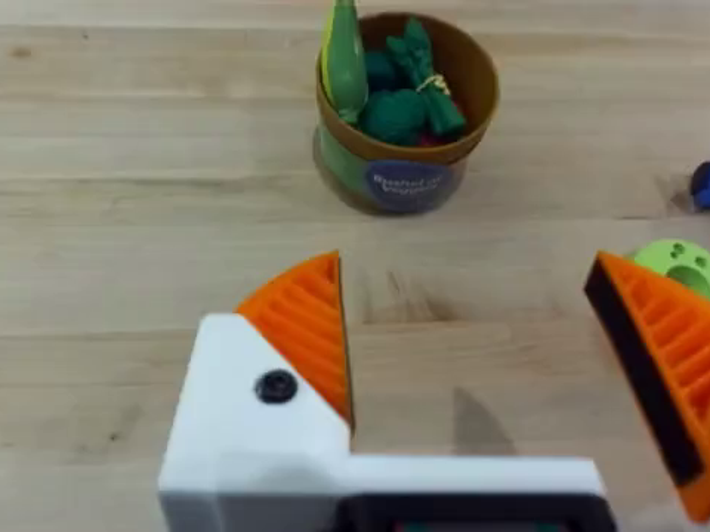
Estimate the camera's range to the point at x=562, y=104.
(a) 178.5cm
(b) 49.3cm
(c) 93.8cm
(b)
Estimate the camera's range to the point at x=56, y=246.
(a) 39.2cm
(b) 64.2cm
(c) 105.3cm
(a)
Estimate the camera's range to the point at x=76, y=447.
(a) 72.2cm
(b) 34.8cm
(b)
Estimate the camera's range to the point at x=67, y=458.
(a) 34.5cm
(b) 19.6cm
(a)
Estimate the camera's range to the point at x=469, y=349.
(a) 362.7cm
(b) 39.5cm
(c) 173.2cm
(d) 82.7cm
(b)
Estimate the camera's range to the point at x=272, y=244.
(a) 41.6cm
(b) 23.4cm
(a)
